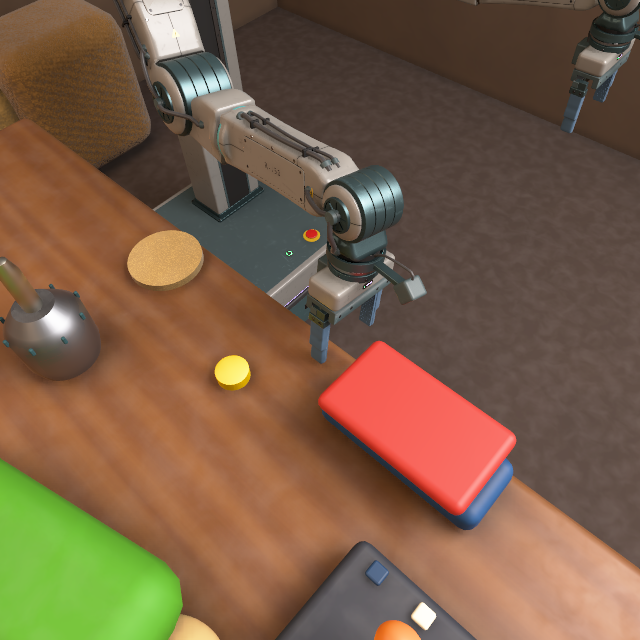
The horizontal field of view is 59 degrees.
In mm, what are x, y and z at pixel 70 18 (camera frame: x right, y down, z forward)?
(-819, -989, 1859)

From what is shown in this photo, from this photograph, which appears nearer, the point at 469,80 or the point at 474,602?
the point at 474,602

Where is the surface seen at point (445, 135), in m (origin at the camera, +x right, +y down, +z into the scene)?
(0.498, -0.732, 2.248)

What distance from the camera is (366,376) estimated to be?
628 millimetres

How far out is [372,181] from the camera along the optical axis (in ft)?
1.932

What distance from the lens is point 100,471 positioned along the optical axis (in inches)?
26.38

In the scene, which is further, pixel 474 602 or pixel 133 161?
pixel 133 161

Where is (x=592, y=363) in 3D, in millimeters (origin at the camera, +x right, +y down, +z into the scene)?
(776, 124, 1614)

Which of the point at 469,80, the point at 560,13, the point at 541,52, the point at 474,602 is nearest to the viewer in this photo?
the point at 474,602

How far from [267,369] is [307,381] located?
0.056 m

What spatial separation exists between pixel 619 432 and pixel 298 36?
2267 millimetres

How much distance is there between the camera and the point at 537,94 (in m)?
2.233

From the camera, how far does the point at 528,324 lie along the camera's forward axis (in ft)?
5.583

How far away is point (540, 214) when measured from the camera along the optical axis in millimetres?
1970

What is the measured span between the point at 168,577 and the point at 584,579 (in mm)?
417

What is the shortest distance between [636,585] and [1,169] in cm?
112.6

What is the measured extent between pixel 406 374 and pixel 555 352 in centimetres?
117.1

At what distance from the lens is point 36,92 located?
182.9 cm

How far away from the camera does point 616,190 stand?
202.4 cm

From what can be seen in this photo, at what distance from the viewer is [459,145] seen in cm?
220.8

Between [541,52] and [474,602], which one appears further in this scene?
[541,52]

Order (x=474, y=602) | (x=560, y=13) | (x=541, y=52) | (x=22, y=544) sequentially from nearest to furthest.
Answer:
(x=22, y=544), (x=474, y=602), (x=560, y=13), (x=541, y=52)

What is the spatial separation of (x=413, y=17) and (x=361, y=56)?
30.1cm
